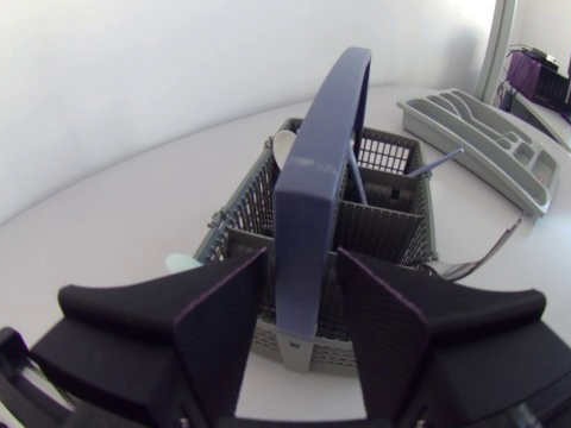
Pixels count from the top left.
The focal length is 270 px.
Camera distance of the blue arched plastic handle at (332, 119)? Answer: about 0.088 m
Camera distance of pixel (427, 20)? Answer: about 0.624 m
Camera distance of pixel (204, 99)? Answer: about 0.484 m
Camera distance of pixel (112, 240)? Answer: about 0.319 m
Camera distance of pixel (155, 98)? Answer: about 0.427 m
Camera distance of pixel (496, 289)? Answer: about 0.246 m
